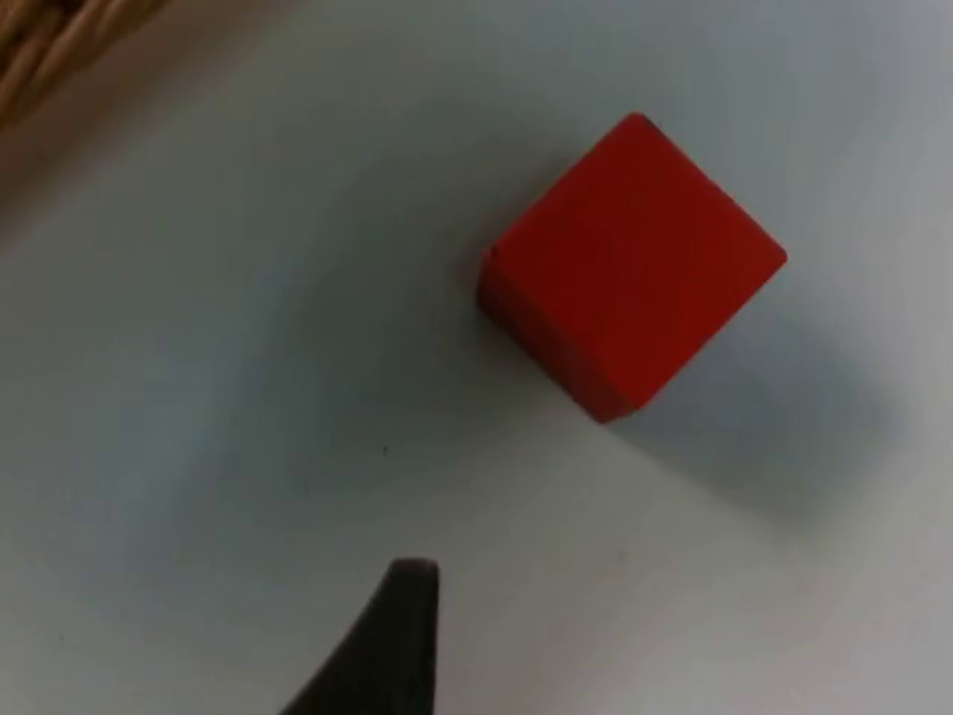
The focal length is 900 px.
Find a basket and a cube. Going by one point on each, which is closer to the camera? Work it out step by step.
Basket: at (60, 39), depth ≈ 22.8 cm
Cube: at (635, 268), depth ≈ 19.5 cm
Compare the depths: 19.5 < 22.8
Closer to the camera: cube
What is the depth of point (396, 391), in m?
0.239
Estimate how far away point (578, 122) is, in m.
0.255
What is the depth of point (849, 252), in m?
0.253
